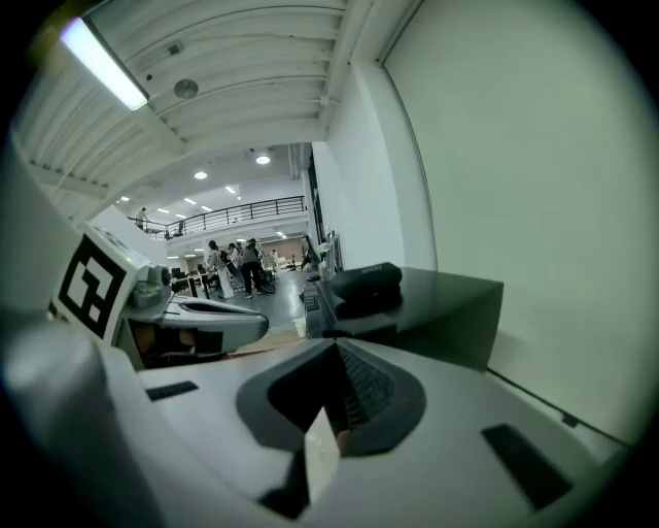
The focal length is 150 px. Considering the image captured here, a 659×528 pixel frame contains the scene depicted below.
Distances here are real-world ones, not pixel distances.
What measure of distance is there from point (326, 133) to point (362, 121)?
46.72 inches

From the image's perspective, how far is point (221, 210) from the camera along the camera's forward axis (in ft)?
20.371

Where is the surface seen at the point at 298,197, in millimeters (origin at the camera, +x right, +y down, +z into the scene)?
(-1487, -2880, 6601)

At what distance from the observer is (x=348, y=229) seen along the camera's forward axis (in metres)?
1.693

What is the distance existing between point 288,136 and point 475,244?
90.23 inches

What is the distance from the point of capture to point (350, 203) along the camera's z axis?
4.839 feet

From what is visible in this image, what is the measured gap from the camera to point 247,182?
5921mm

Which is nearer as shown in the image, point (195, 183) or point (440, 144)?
point (440, 144)

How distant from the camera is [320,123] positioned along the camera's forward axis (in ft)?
5.418

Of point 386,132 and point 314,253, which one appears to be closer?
point 386,132

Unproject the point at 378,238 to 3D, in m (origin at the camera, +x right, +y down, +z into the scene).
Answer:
(0.329, -0.161, 1.054)

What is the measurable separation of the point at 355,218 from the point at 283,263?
18.308 ft

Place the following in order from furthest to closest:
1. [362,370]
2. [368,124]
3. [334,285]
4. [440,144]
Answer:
[368,124] > [440,144] > [334,285] > [362,370]

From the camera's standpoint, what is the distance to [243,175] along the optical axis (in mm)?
5622

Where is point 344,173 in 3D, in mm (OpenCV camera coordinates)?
(135, -906, 1475)

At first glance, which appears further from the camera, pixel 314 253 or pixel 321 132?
pixel 314 253

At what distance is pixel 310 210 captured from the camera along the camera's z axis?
6.162 metres

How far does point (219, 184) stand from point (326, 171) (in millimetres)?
5987

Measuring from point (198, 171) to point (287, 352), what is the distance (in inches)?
325.28

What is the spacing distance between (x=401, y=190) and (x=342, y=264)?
157.2cm

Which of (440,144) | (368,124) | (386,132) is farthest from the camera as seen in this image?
(368,124)

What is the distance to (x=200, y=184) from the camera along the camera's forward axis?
5.162 m

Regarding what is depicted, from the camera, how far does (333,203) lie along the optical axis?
2166mm
